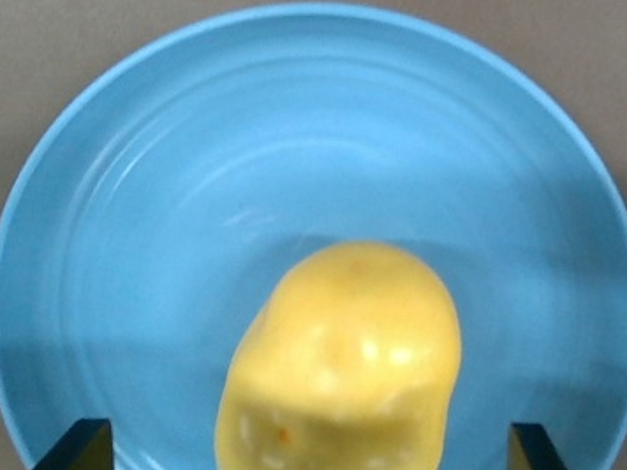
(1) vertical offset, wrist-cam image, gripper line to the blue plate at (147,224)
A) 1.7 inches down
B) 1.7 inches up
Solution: B
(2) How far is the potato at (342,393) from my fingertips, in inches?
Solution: 0.7 inches
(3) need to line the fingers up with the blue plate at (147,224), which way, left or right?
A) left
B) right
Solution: A
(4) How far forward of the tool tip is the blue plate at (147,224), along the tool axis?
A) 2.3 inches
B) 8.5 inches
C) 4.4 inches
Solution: A
